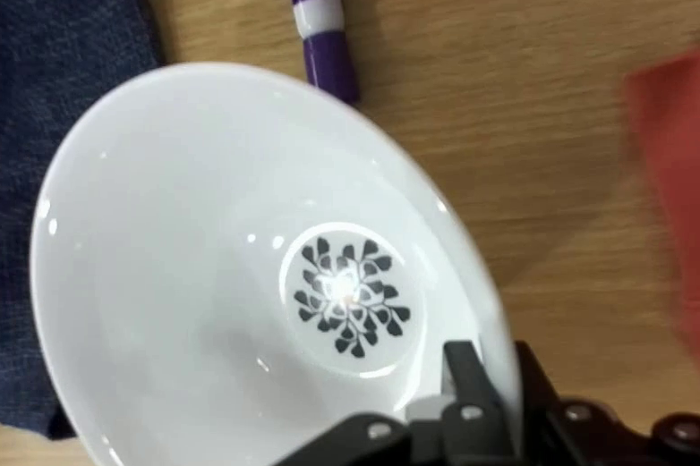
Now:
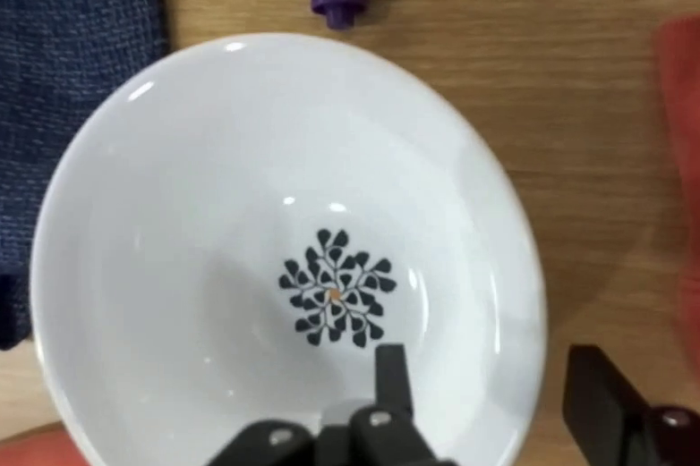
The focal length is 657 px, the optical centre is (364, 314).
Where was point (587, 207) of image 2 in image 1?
[585, 243]
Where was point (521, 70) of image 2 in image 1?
[506, 130]
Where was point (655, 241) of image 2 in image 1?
[652, 265]
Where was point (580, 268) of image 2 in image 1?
[587, 298]
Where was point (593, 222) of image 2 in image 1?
[593, 255]
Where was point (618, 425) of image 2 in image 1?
on the gripper
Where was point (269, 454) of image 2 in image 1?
on the gripper
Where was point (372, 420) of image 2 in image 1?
on the gripper
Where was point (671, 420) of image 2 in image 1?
on the gripper
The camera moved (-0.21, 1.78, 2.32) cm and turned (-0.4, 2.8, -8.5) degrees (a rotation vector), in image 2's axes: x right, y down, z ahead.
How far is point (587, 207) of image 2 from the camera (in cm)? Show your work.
Same point in image 1: (585, 243)
Lens distortion: small
Corrected for the turn = (585, 243) rotated by (0.4, -2.8, 8.5) degrees = (558, 270)
Disparity in y = 270 - 207 = 63 px
Pixels from centre = 270 - 314 = -44 px
Depth = (focal length · move down - pixels from centre · move ahead) / disparity = (657 · 1.78 - (-44) · 2.32) / 63 = (1169.46 - (-102.08)) / 63 = 1271.54 / 63 = 20.2 cm
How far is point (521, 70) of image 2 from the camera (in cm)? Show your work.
Same point in image 1: (506, 130)
Lens distortion: small
Corrected for the turn = (506, 130) rotated by (0.4, -2.8, 8.5) degrees = (499, 147)
Disparity in y = 147 - 70 = 77 px
Pixels from centre = 147 - 314 = -167 px
Depth = (focal length · move down - pixels from centre · move ahead) / disparity = (657 · 1.78 - (-167) · 2.32) / 77 = (1169.46 - (-387.44)) / 77 = 1556.9 / 77 = 20.2 cm
